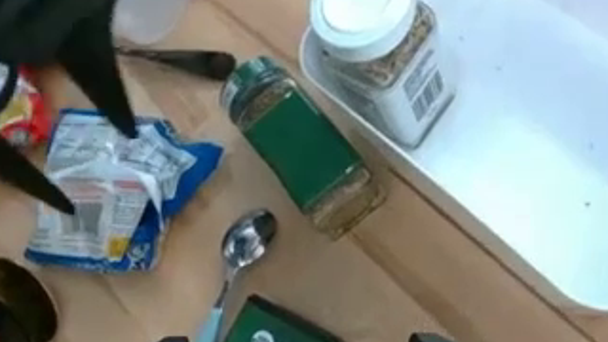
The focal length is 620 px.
The green spice jar at (303, 168): how wide?
1. 57 mm
2. 82 mm
3. 118 mm
4. 39 mm
4
Which one is deeper in the image, the white lid at (380, 40) or the green spice jar at (303, 168)?
1. the white lid
2. the green spice jar
2
Sanity check: how long is the green spice jar at (303, 168) really?
1. 60 mm
2. 111 mm
2
